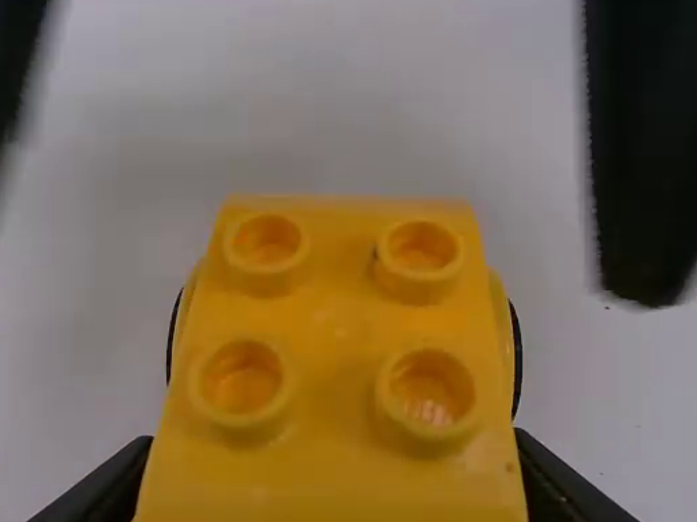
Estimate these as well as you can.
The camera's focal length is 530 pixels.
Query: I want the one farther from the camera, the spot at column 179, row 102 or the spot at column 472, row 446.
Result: The spot at column 179, row 102.
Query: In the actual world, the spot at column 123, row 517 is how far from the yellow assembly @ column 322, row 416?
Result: ~3.4 cm.
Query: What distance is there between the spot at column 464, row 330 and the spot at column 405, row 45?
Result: ~16.2 cm.
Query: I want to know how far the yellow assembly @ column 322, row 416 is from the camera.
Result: ~6.4 cm.
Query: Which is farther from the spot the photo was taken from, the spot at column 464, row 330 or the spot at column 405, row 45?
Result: The spot at column 405, row 45.
